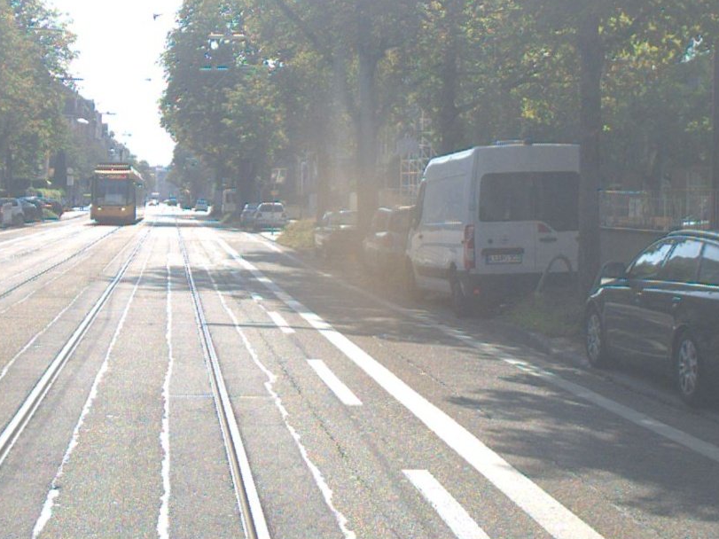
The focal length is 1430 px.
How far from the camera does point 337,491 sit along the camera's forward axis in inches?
294

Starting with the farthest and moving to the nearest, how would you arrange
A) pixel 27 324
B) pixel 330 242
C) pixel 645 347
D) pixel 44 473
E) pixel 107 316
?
pixel 330 242 > pixel 107 316 > pixel 27 324 > pixel 645 347 > pixel 44 473

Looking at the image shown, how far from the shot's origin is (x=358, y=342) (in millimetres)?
15952

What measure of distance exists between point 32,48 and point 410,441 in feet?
217

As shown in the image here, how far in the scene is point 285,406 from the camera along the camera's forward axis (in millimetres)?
10855

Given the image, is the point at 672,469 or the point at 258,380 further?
the point at 258,380

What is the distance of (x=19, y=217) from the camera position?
77316 millimetres

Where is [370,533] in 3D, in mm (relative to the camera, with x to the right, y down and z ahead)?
(41, 1150, 6674)

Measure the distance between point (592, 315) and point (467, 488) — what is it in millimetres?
7950

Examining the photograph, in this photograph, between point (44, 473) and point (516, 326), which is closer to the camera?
point (44, 473)

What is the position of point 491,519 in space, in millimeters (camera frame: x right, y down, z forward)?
(639, 1164, 7205)

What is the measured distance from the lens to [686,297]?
12574mm

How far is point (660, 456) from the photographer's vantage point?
939 centimetres

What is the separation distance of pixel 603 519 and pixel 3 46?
58074 millimetres

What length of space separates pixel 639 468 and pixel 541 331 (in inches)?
351

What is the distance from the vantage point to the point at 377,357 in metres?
14.5

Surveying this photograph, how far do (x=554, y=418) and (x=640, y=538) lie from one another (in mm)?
4100

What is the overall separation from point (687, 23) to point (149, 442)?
1180cm

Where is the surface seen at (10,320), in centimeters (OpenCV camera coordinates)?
(-430, 61, 1739)

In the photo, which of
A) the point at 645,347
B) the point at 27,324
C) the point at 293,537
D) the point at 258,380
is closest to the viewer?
the point at 293,537

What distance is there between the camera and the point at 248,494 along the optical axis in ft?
24.5

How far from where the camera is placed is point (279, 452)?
885 cm
